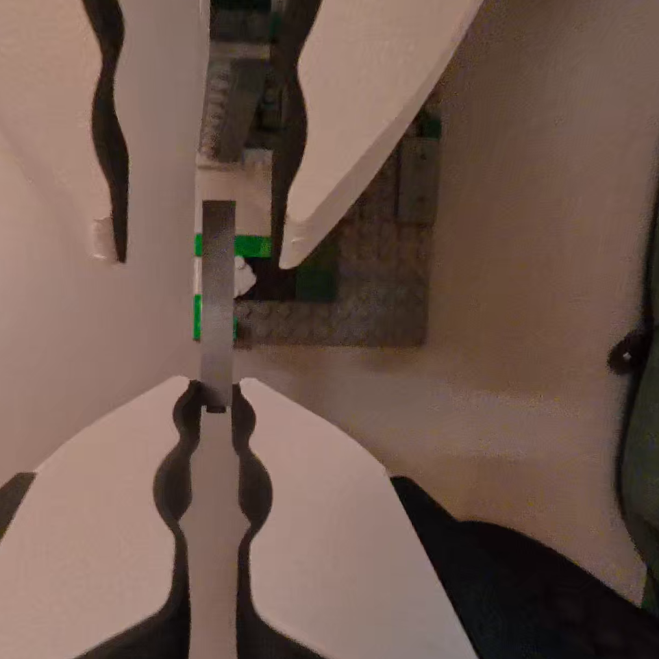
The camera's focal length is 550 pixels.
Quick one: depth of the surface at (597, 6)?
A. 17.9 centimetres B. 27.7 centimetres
B.
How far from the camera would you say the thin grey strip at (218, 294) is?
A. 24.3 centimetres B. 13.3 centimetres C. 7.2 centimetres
B.
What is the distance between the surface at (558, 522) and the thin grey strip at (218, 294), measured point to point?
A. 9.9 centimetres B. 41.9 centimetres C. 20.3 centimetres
C.
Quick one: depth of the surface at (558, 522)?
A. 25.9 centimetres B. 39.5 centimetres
A.
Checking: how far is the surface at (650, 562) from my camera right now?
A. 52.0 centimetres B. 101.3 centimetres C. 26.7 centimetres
C.
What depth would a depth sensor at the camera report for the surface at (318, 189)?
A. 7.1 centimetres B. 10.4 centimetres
B.
